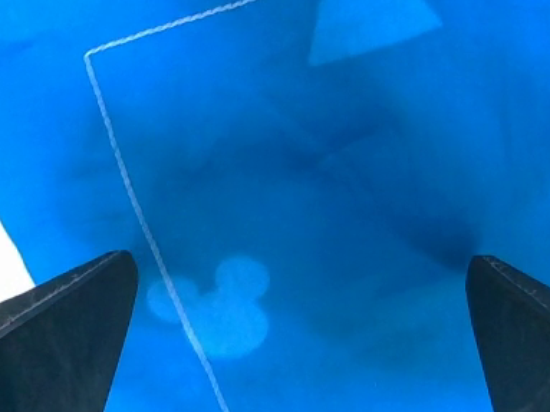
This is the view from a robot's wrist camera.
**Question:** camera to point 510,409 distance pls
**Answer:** Point 510,409 sits 11.3cm from the camera.

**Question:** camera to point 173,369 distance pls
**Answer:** Point 173,369 sits 17.5cm from the camera.

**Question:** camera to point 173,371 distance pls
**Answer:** Point 173,371 sits 17.5cm from the camera.

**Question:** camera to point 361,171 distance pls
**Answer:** Point 361,171 sits 14.2cm from the camera.

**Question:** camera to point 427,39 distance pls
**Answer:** Point 427,39 sits 12.8cm from the camera.

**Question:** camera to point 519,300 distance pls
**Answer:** Point 519,300 sits 10.8cm from the camera.

